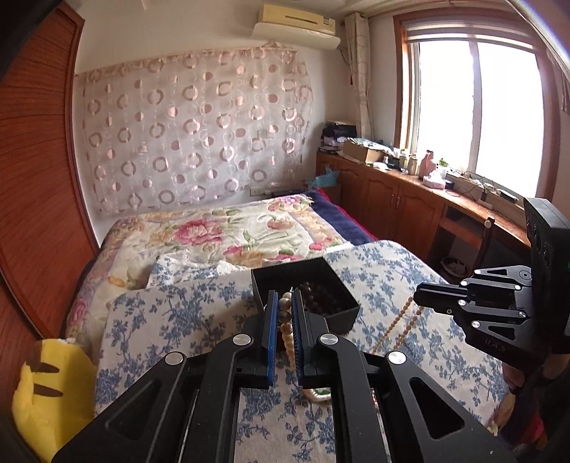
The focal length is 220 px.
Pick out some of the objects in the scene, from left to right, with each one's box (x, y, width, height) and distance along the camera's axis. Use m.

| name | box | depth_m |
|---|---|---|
| floral bedspread | [66, 194, 280, 169] | 1.131 |
| patterned curtain | [76, 47, 236, 168] | 1.572 |
| floral bedspread | [96, 241, 409, 222] | 0.188 |
| black box | [251, 257, 109, 77] | 0.275 |
| blue plastic bag | [307, 166, 33, 22] | 1.944 |
| cardboard box | [342, 139, 43, 24] | 1.679 |
| wooden cabinet | [361, 170, 39, 69] | 1.655 |
| wooden cabinet | [394, 182, 50, 79] | 1.279 |
| pink bottle | [418, 150, 18, 30] | 1.303 |

